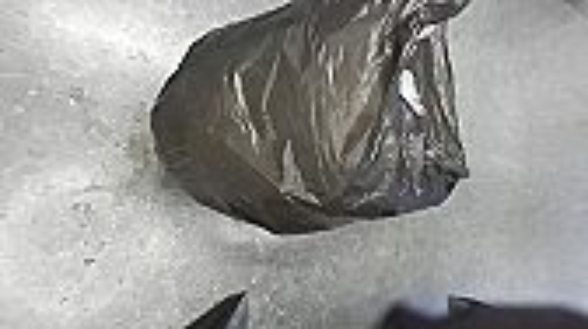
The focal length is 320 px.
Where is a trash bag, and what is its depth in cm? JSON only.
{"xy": [306, 120], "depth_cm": 25.8}
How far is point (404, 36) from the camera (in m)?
0.240
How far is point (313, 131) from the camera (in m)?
0.259
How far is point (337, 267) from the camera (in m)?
0.536
